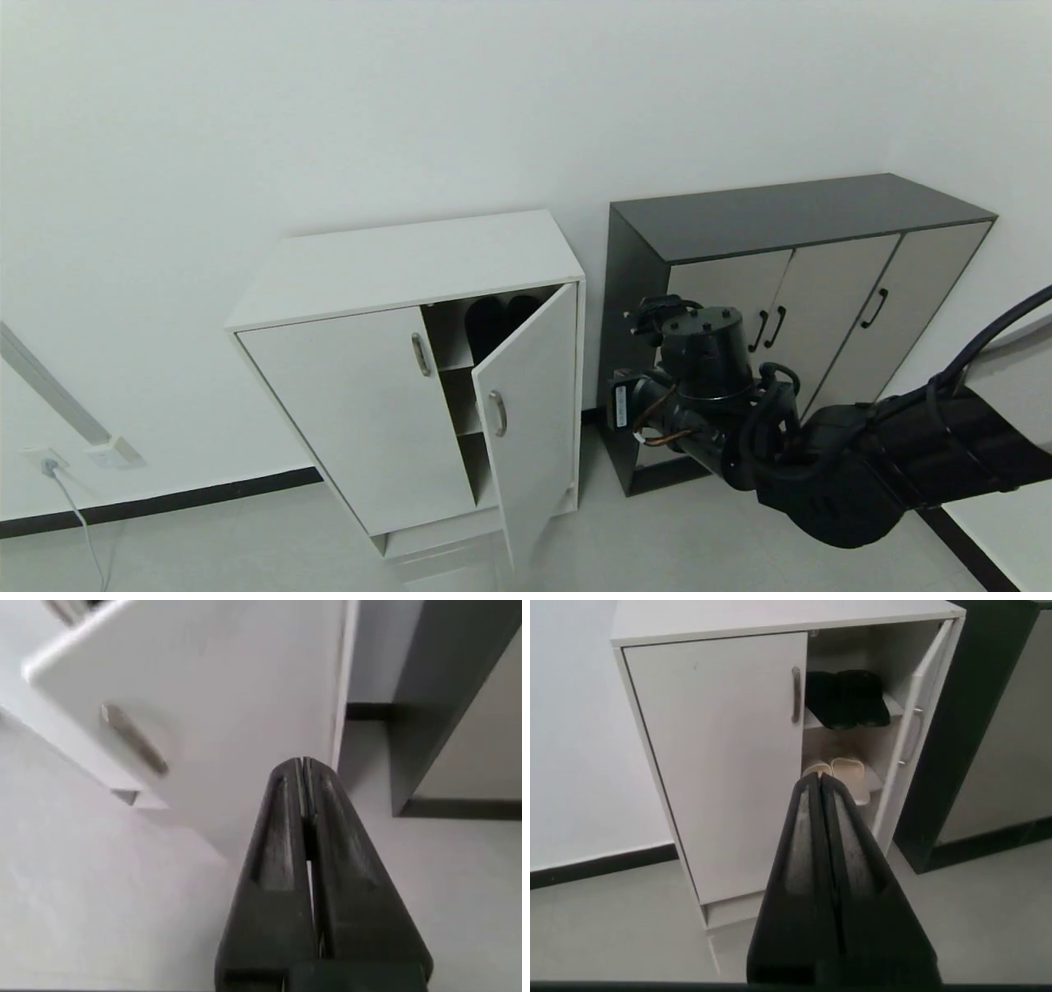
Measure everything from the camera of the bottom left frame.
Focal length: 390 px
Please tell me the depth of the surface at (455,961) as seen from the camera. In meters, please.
0.832
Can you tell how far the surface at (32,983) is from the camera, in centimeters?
97.1
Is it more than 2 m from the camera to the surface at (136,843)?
nope
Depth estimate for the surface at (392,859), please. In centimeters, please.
92.3
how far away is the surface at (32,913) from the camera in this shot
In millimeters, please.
1023
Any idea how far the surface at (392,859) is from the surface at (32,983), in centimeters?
93.5
